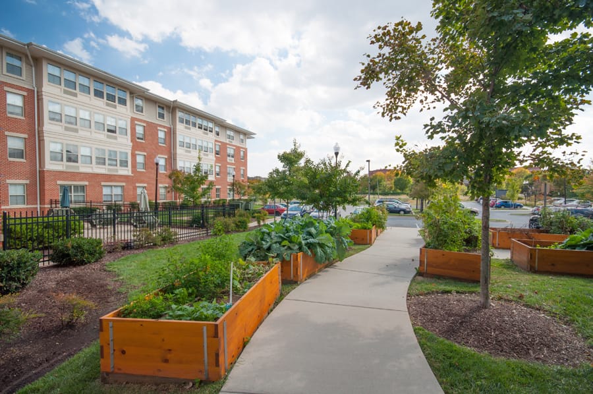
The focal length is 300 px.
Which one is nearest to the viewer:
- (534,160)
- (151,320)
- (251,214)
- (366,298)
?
(151,320)

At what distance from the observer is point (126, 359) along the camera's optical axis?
2.91 metres

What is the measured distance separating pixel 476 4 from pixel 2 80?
80.2 ft

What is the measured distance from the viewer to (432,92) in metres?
4.96

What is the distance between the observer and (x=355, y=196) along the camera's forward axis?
35.2 ft

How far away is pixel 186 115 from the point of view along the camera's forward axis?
32.9m

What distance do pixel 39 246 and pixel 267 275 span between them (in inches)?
311

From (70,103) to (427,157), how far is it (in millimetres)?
25272

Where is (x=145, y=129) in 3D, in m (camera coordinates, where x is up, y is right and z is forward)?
(6.21, -13.90, 28.00)

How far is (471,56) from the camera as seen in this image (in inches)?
181

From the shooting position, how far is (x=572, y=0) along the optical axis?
304 centimetres

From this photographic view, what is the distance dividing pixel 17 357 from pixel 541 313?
22.8 feet

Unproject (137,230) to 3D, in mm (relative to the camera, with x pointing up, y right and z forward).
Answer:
(-1177, -5628, 10773)

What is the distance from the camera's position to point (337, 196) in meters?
10.2

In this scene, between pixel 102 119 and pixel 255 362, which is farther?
pixel 102 119

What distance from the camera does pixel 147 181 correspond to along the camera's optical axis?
2812cm

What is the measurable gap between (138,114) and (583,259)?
3038 centimetres

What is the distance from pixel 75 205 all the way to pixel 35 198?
2522 mm

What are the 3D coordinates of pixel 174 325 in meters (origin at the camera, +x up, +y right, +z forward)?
(-1.21, -1.15, 2.87)

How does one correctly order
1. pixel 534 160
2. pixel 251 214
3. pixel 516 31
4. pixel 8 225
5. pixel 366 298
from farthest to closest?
pixel 251 214, pixel 8 225, pixel 366 298, pixel 534 160, pixel 516 31

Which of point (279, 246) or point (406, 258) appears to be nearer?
point (279, 246)

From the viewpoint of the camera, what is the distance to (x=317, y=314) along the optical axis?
450cm

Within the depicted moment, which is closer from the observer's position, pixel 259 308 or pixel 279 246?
pixel 259 308
